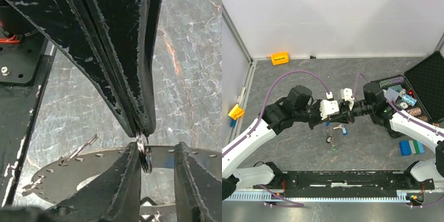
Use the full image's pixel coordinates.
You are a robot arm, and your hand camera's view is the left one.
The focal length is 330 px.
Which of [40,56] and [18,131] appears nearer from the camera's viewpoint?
[18,131]

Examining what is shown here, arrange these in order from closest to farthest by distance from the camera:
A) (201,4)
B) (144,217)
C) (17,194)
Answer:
1. (144,217)
2. (17,194)
3. (201,4)

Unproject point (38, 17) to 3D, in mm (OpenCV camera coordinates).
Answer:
(-20, -26, 96)

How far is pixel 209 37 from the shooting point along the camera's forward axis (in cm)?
43.9

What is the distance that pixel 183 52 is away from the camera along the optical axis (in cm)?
43.3

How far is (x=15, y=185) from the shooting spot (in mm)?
376

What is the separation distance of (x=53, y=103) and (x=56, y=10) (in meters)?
0.332

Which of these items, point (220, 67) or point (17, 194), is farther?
point (220, 67)

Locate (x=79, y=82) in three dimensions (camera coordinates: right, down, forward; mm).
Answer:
(-38, -37, 430)

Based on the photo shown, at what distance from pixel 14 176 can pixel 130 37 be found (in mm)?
316

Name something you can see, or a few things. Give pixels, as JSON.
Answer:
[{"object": "pinched split ring", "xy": [144, 156]}]

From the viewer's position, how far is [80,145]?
0.387m

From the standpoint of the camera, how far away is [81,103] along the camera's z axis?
1.361 feet

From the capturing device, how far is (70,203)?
8.3 cm

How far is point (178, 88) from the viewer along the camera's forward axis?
0.406 metres

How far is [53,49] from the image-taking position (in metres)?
0.464

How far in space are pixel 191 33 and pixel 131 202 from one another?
389 mm

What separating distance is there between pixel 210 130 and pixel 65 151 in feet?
0.555
